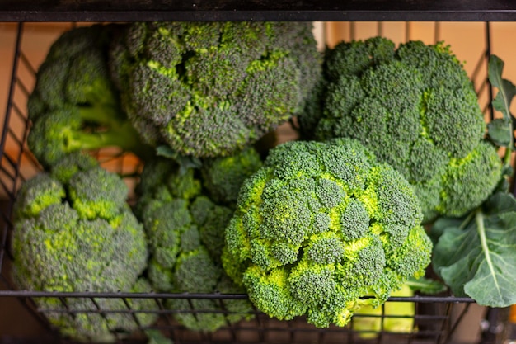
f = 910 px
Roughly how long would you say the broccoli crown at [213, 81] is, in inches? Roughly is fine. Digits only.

6

